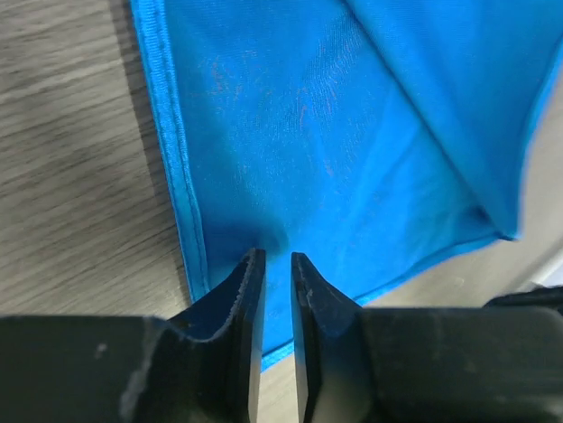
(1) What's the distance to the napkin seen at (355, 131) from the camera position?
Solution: Roughly 6.1 inches
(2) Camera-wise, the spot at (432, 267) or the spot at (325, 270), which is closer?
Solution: The spot at (325, 270)
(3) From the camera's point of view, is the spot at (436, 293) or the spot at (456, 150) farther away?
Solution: The spot at (436, 293)
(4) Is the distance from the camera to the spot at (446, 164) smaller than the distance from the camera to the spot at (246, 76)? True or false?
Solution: False
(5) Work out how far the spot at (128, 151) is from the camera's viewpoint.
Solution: Roughly 4.2 inches
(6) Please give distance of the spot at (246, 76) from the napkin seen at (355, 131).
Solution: Roughly 2.3 inches
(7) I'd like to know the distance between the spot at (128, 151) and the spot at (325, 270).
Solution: Roughly 4.5 inches
